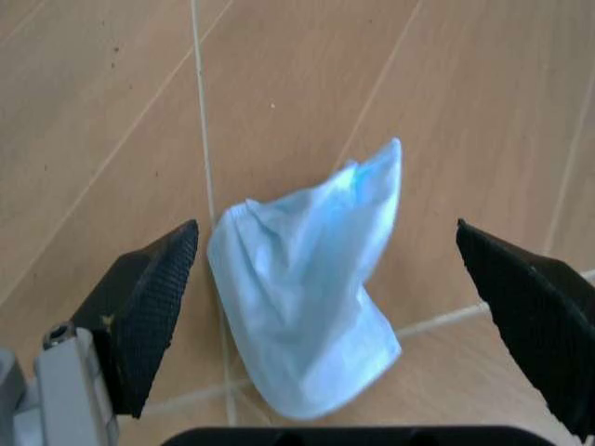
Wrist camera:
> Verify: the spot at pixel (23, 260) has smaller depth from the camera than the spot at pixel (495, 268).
No.
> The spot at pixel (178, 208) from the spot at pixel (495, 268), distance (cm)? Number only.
16.9
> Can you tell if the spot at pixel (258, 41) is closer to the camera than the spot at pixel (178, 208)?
No.
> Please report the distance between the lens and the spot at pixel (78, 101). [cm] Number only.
23.5
